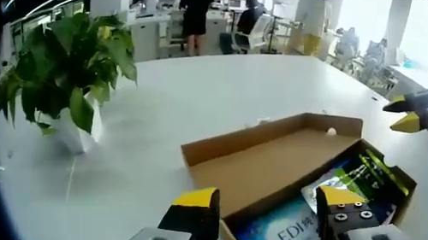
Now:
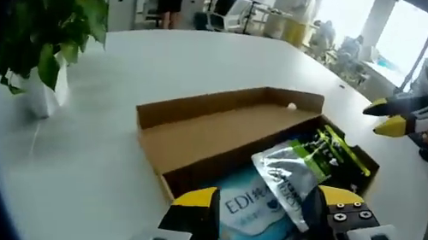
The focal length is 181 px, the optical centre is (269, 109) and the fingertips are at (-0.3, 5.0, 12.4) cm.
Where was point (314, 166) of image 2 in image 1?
[358, 192]
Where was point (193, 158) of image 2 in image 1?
[249, 197]
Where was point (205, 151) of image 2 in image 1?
[258, 188]
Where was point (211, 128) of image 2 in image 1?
[258, 162]
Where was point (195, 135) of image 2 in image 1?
[245, 172]
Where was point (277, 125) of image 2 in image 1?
[322, 155]
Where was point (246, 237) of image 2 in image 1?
out of view
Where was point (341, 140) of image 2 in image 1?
[381, 162]
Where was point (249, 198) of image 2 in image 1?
[299, 227]
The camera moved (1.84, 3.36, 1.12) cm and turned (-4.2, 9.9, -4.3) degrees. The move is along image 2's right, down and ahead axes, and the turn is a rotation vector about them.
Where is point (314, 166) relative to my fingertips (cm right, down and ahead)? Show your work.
Same point in image 1: (358, 192)
Lens distortion: too large to triangulate
Depth by eye: about 23.7 cm
Right of the camera: about 6.3 cm
Down from the camera: about 8.0 cm
From the fingertips = (right, down, depth) - fingertips = (6.3, 8.0, 23.7) - (-0.3, 5.0, 12.4) = (6.6, 3.0, 11.3) cm
Between the fingers? no
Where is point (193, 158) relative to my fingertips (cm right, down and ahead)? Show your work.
Same point in image 1: (249, 197)
Lens distortion: too large to triangulate
Depth by eye: about 17.5 cm
Right of the camera: about -8.1 cm
Down from the camera: about 5.2 cm
From the fingertips = (right, down, depth) - fingertips = (-8.1, 5.2, 17.5) - (-0.3, 5.0, 12.4) = (-7.8, 0.2, 5.1) cm
Between the fingers? no
